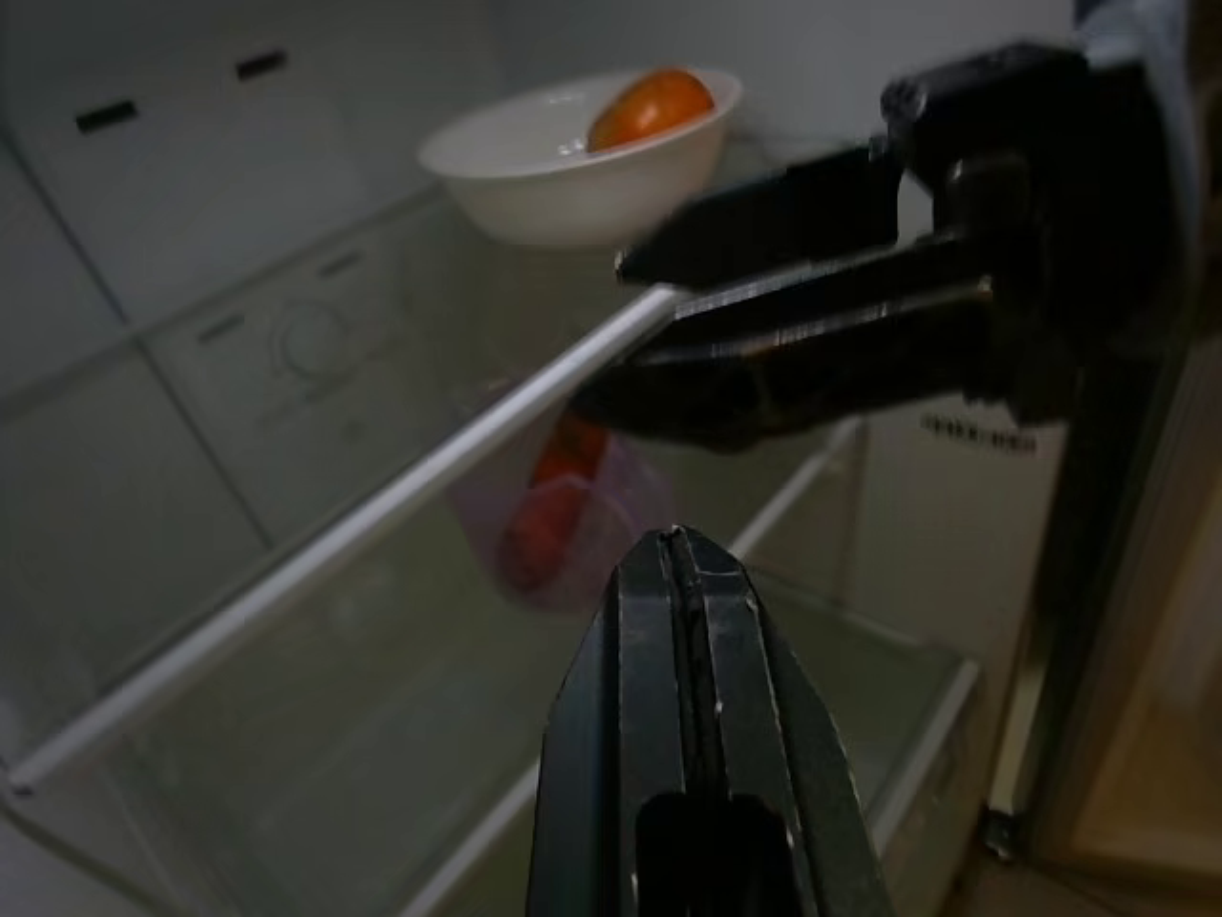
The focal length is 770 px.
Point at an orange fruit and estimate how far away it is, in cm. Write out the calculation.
Location: (650, 104)
Opposite edges: (589, 134), (700, 84)
Span in pixels = √((700 - 589)² + (134 - 84)²) = 122 px
Actual span ≈ 6.3 cm
Depth = focal length × actual span / span in pixels = 770 × 6.3 / 122 = 39.8 cm
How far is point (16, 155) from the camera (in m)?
0.386
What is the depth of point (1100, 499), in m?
0.478
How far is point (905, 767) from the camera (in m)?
0.550
